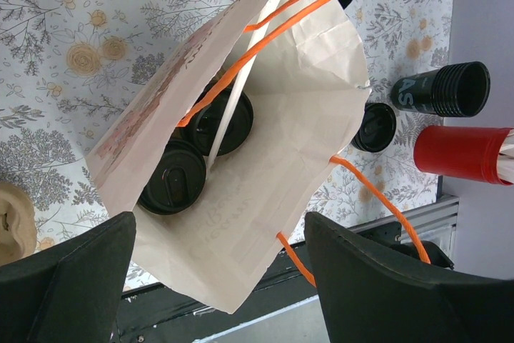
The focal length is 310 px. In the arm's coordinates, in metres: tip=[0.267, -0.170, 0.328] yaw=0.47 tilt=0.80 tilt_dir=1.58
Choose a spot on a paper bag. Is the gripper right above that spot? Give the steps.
Paper bag: at (293, 121)
Spot straight below the gripper: (130, 151)
Offset right in the image ≈ 0.135 m
Offset up in the image ≈ 0.043 m
Image right, in the arm's axes = (cos(yaw), sin(yaw)) = (cos(0.47), sin(0.47)) = (0.892, 0.453)
Image up, in the arm's axes = (-sin(yaw), cos(yaw)) = (-0.453, 0.892)
Move = offset right × image right + offset up × image up = 0.135 × (0.892, 0.453) + 0.043 × (-0.453, 0.892) = (0.101, 0.100) m
New position = tip + move = (0.267, -0.170) + (0.101, 0.100) = (0.368, -0.070) m
Distance to move = √(0.101² + 0.100²) = 0.142 m
Lined up (within 0.02 m)? 0.142 ≥ 0.02, so no
